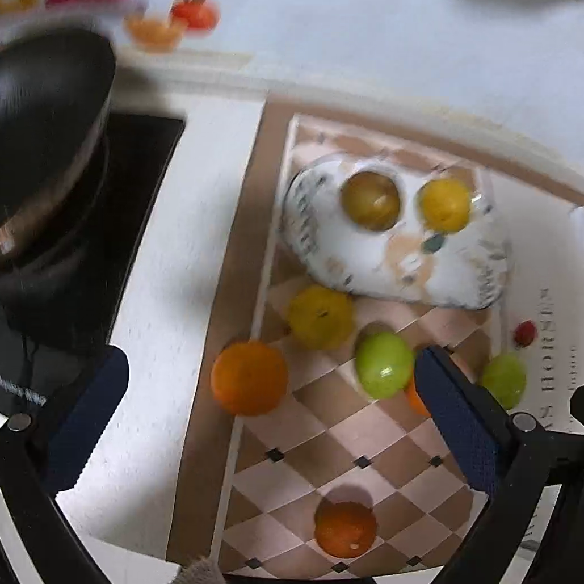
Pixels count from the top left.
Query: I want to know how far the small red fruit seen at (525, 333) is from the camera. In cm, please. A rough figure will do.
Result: 31 cm.
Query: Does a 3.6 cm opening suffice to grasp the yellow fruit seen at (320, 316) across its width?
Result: Nope.
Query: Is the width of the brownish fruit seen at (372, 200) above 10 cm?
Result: Nope.
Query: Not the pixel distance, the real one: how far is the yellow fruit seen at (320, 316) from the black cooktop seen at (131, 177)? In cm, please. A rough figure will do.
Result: 26 cm.
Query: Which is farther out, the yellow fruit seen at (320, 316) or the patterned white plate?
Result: The patterned white plate.
